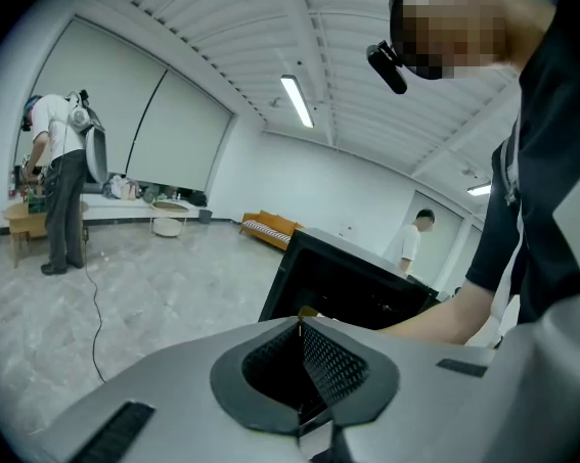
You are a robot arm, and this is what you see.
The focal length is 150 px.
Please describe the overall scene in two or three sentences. The photograph shows a bright indoor room with white walls, a pale marbled floor and a white ceiling with visible beams. One person stands at a table on the left, another is in the background on the right, and a third, wearing a dark short-sleeved top, is close to the camera. A dark, open box-like object sits near the centre, and a sofa stands by the far wall.
Compute the depth of the surface at (411,215) in camera coordinates. No need to be exact. approximately 3.0 m
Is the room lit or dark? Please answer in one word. Lit
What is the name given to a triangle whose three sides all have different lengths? A scalene triangle
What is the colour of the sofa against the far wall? The sofa is orange.
